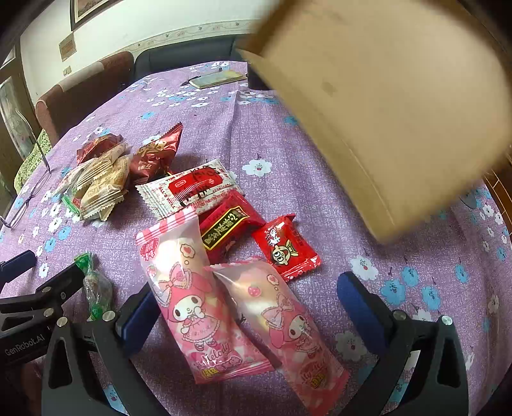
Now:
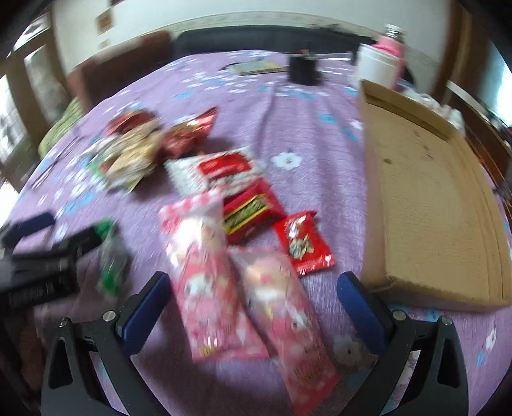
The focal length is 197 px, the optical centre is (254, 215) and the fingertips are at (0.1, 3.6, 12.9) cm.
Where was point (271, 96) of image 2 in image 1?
[235, 106]
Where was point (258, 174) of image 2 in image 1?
[230, 186]
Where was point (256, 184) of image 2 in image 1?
[230, 196]
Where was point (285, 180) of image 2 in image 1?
[258, 187]
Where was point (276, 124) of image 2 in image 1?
[242, 133]
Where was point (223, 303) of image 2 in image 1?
[216, 322]
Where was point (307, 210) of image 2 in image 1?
[284, 214]
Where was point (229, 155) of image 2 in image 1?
[198, 170]
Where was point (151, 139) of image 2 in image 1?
[120, 164]
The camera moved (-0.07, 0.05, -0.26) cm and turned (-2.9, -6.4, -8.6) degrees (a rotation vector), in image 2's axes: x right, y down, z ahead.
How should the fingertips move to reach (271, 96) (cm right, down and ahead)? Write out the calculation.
Same point in image 1: (235, 106)
Lens distortion: too large to triangulate
Depth by eye ≈ 24.2 cm
Right of the camera ≈ 2.5 cm
Down from the camera ≈ -16.8 cm
From the fingertips = (right, down, depth) − fingertips = (2.5, -16.8, 24.2) − (0.1, 3.6, 12.9) = (2.4, -20.4, 11.3) cm
Would the fingertips close on that exact spot? no
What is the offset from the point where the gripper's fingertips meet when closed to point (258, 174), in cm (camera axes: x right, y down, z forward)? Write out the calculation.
Same point in image 1: (230, 186)
Lens distortion: small
Corrected for the turn = (230, 186) rotated by (2.9, 6.4, 8.6) degrees = (257, 174)
Parallax in x = 257 − 258 = -1 px, too small to triangulate
Depth by eye ≈ 14.7 cm
Right of the camera = (x − centre x) × depth / focal length = (258 − 254) × 14.7 / 197 = 0.3 cm
Down from the camera = (y − centre y) × depth / focal length = (174 − 215) × 14.7 / 197 = -3.1 cm
From the fingertips = (right, down, depth) − fingertips = (0.3, -3.1, 14.7) − (0.1, 3.6, 12.9) = (0.2, -6.7, 1.8) cm
Would the fingertips close on that exact spot? no
